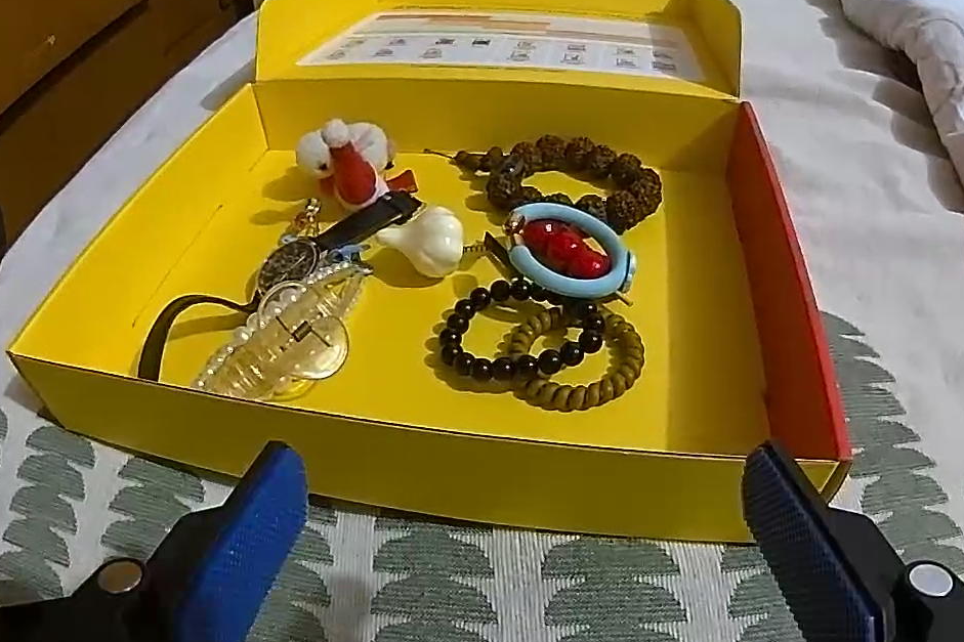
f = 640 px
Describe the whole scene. An open yellow box with a red side sits on a white cloth with a grey-green pattern. Inside are beaded bracelets, a watch with a dark strap, a clear hair clip, a white garlic-shaped charm and a small red and white plush item. Two gripper fingers with blue pads are at the bottom of the view, and a brown wooden surface is at the upper left.
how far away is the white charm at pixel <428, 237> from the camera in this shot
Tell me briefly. Depth: 11.3 in.
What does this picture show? It shows a robot gripper in front of an open box holding bracelets, a watch and other small trinkets.
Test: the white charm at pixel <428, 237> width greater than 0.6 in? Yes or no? yes
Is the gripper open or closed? It is open.
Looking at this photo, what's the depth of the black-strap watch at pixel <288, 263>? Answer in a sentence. The camera is 11.9 in from the black-strap watch at pixel <288, 263>.
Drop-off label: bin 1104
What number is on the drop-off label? The drop-off label says bin 1104.
